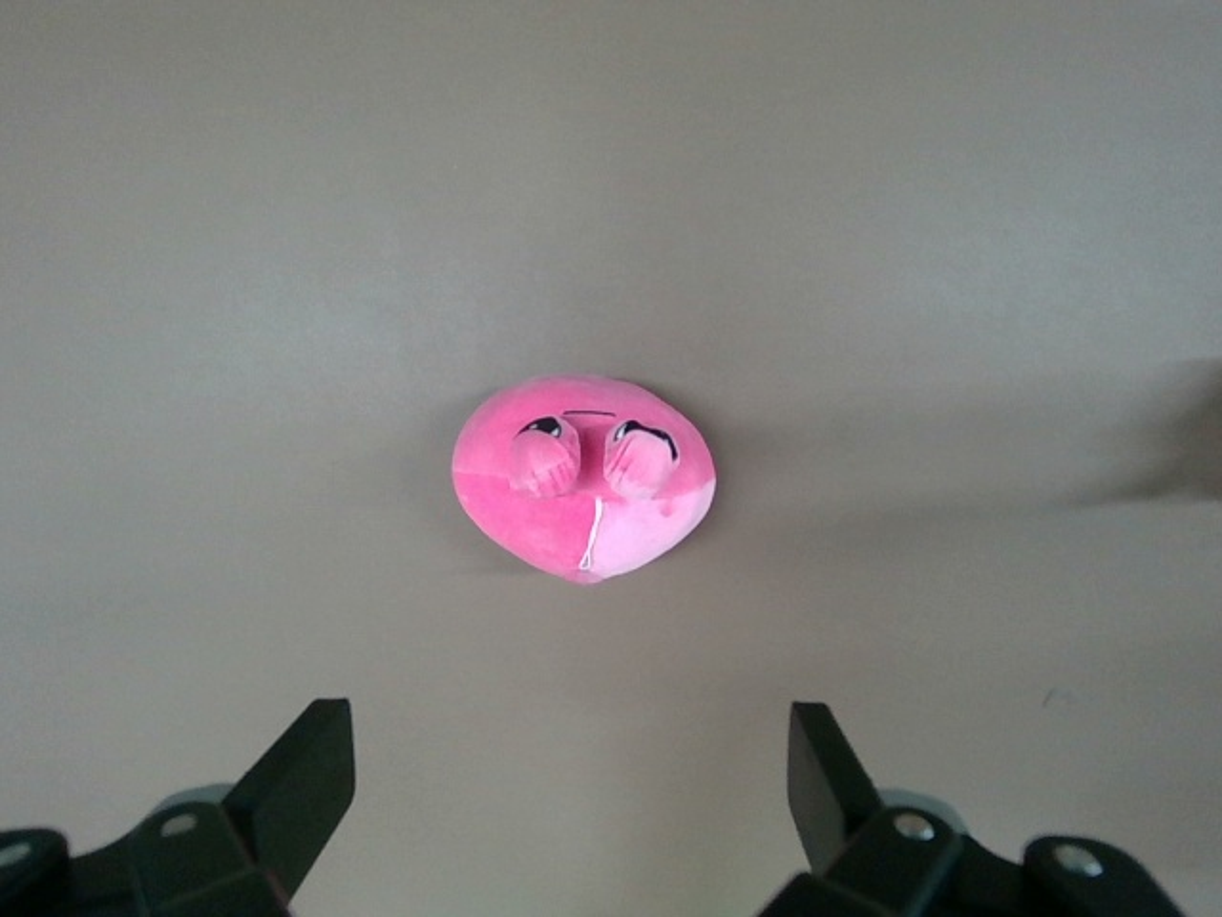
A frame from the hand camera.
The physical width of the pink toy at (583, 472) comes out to 169 mm.
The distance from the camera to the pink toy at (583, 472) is 474 mm.
